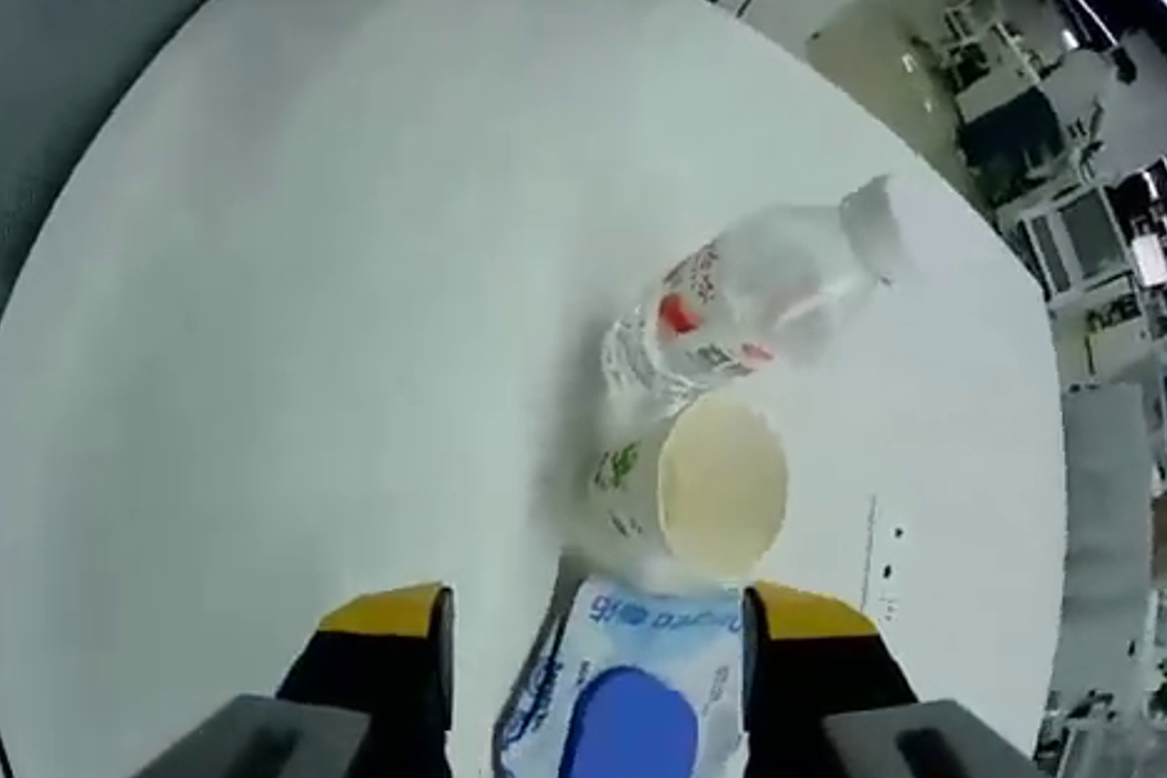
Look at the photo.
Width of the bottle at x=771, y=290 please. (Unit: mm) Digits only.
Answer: 53
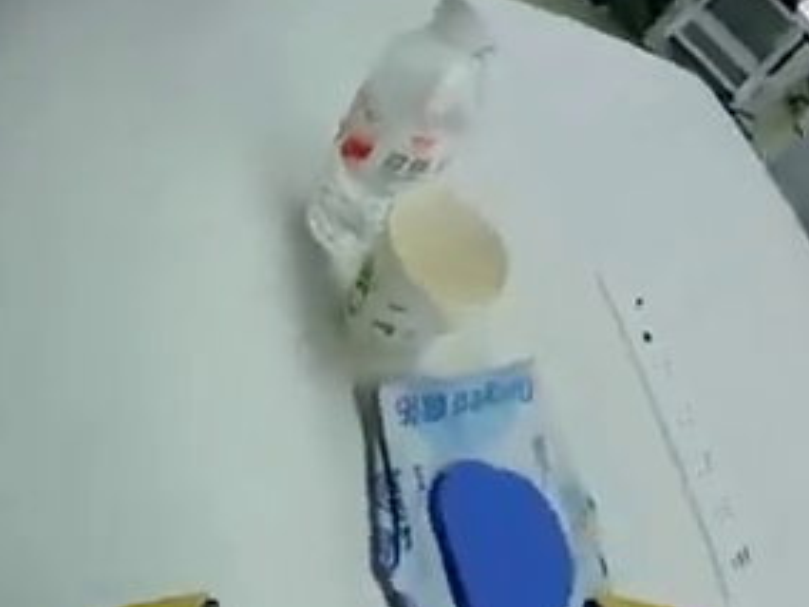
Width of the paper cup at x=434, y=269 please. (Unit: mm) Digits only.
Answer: 60
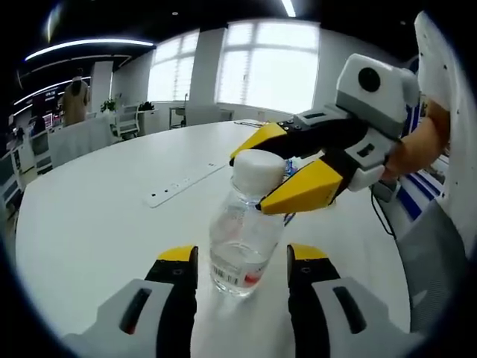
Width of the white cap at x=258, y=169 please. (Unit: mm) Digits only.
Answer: 29
